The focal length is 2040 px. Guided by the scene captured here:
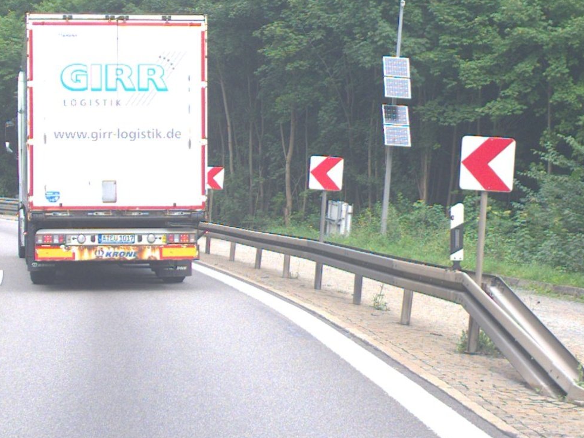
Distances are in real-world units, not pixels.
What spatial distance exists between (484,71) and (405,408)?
175ft

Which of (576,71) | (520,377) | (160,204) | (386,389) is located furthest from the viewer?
(576,71)

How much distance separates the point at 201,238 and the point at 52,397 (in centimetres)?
1334

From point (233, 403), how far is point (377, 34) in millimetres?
54178

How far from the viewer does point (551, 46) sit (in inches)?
2879

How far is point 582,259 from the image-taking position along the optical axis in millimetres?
47505

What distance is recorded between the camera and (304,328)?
71.4 feet

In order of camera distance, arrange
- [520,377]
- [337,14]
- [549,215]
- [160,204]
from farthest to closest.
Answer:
[337,14] → [549,215] → [160,204] → [520,377]

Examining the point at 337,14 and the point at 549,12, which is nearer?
the point at 549,12

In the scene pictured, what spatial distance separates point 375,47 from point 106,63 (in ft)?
136

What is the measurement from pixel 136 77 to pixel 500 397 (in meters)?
13.7

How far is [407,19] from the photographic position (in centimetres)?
6903

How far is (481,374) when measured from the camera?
1710cm

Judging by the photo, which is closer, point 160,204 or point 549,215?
point 160,204

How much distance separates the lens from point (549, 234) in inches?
2159

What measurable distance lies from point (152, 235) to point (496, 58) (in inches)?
1699

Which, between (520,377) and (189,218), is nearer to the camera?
(520,377)

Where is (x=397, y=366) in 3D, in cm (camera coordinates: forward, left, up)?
(1747, -90, -126)

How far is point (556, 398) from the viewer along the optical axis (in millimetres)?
15406

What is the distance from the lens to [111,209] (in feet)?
91.9

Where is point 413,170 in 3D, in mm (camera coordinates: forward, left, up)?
(73439, -4359, 1723)

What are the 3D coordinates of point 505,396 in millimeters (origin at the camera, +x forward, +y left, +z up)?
(15255, -1592, -1310)

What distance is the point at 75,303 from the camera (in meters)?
26.1
